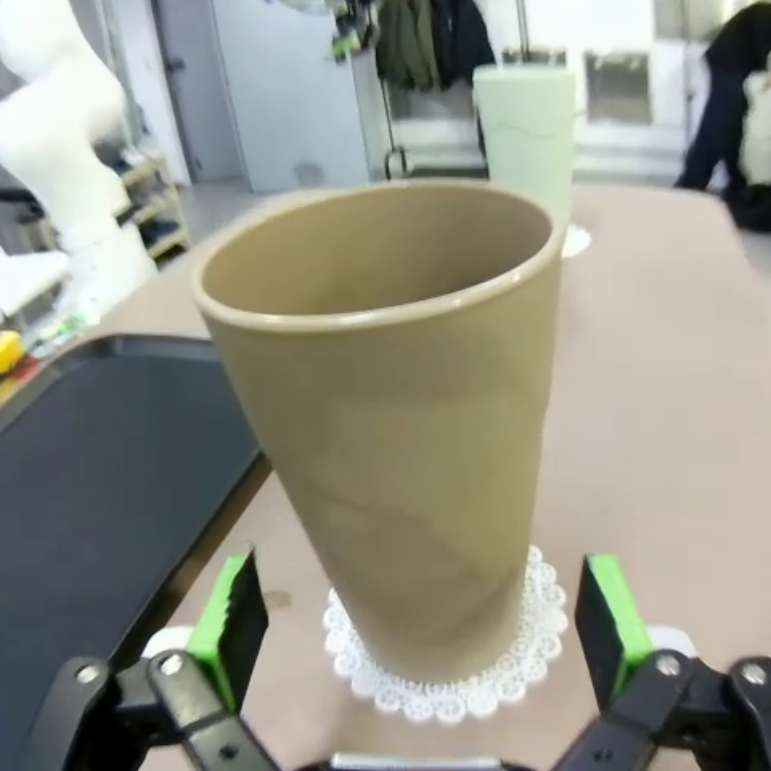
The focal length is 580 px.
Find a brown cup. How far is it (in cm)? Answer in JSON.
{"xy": [378, 314], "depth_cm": 9.6}
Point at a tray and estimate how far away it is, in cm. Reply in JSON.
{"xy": [39, 550], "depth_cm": 27.3}
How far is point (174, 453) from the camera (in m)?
0.327
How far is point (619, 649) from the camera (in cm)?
10.0
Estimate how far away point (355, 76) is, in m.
3.392
